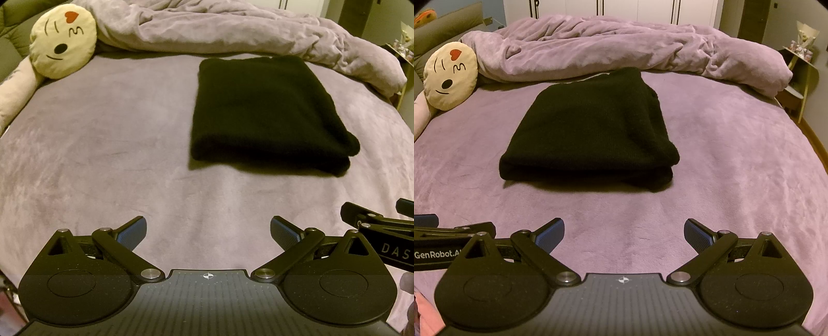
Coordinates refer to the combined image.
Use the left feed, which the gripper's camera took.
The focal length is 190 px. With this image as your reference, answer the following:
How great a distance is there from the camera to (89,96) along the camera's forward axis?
0.378 meters

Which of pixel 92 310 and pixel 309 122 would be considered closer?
pixel 92 310

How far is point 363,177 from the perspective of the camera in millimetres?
257

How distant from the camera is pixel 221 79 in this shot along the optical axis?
0.290m

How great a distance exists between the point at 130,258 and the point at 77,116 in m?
0.389

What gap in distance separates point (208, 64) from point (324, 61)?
0.491 metres

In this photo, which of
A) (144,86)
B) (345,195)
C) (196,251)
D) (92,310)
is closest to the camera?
(92,310)

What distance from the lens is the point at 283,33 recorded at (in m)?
0.479

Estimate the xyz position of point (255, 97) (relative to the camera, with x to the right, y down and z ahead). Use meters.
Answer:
(0.069, -0.108, 0.265)

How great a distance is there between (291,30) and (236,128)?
0.546 m

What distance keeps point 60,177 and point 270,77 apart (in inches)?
15.24

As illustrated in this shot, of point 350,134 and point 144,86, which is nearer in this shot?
point 350,134

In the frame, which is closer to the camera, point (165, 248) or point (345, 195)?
point (165, 248)

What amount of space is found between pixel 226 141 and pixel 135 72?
37.9 cm

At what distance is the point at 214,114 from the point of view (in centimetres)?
24.9

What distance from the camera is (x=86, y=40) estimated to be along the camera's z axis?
0.464 meters

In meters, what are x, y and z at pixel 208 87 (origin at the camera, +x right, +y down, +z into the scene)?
(0.000, -0.132, 0.287)

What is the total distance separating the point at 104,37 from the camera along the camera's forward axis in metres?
0.491

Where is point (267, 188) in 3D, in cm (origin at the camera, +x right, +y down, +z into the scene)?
(7.7, 2.3, 24.2)

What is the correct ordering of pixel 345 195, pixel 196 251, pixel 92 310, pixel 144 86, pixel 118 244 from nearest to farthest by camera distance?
1. pixel 92 310
2. pixel 118 244
3. pixel 196 251
4. pixel 345 195
5. pixel 144 86

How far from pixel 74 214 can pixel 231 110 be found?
0.829 ft

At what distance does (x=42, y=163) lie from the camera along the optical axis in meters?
0.254

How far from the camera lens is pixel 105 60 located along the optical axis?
51.7cm
